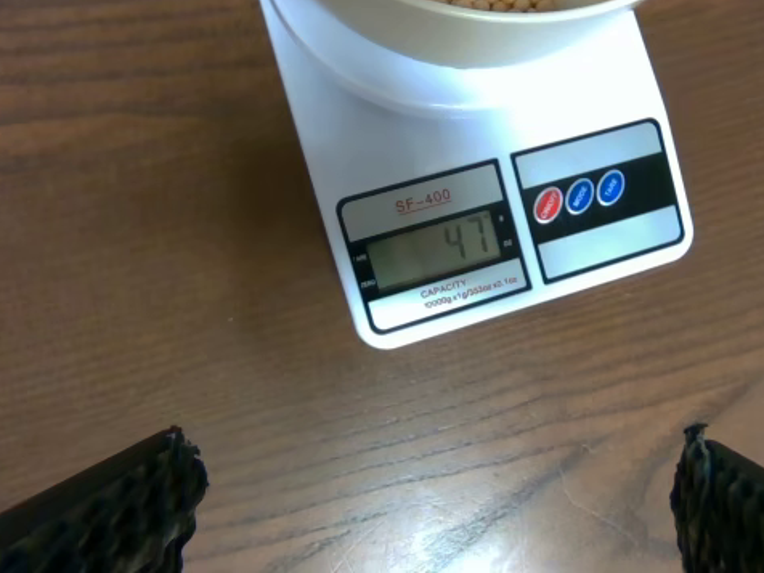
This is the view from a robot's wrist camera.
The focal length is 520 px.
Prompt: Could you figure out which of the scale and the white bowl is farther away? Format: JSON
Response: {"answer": "scale"}

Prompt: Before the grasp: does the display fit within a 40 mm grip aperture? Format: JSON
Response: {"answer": true}

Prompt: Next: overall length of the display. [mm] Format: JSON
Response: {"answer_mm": 51}

